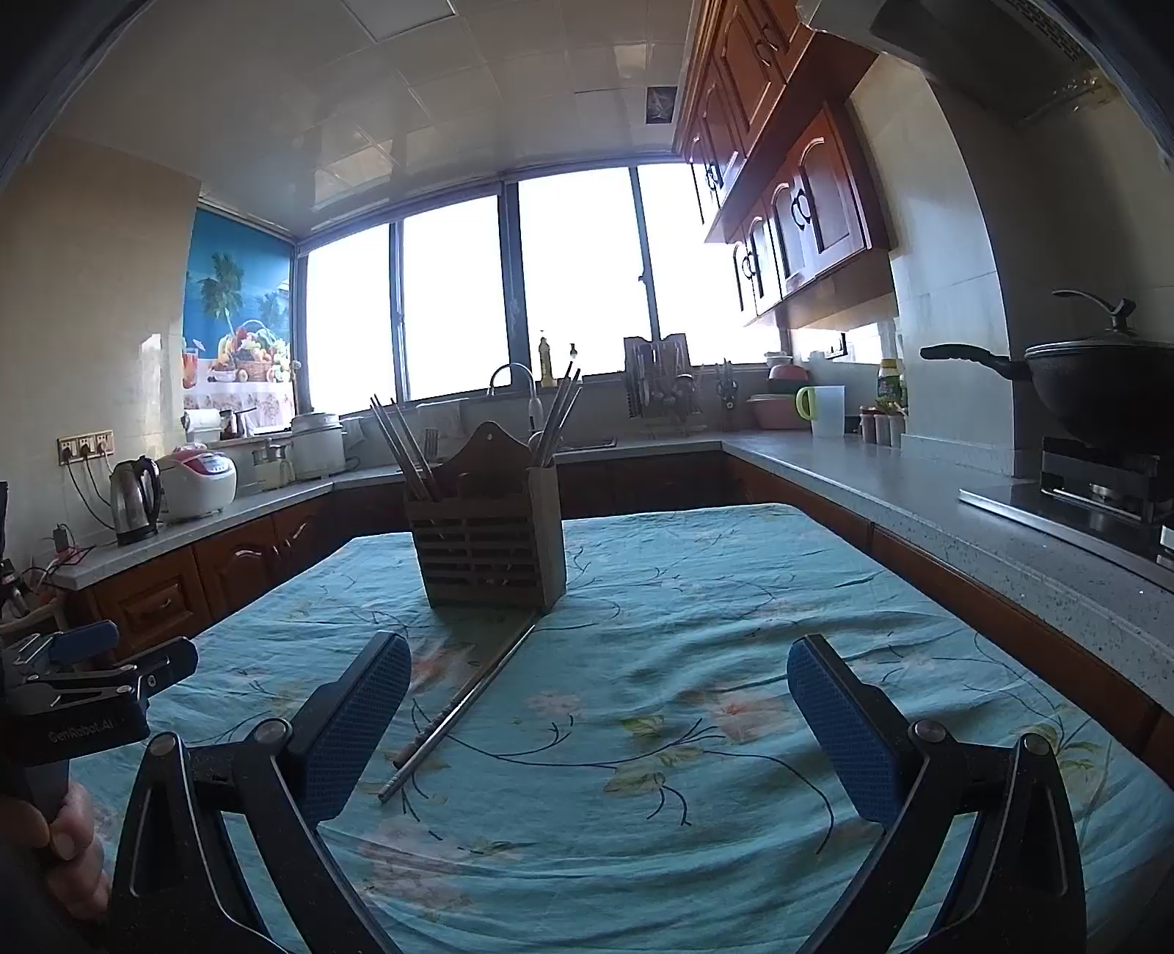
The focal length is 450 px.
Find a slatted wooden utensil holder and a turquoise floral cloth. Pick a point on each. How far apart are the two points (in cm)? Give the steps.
Slatted wooden utensil holder: at (486, 541), depth ≈ 42.1 cm
Turquoise floral cloth: at (637, 789), depth ≈ 19.4 cm
Difference across the image ≈ 16.5 cm
Depth difference = 42.1 − 19.4 = 22.7 cm
Total distance = √(difference across the image² + depth difference²) = √(16.5² + 22.7²) = 28.1 cm
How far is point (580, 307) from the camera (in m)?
2.041
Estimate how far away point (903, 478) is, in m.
0.574
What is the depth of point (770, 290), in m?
1.436
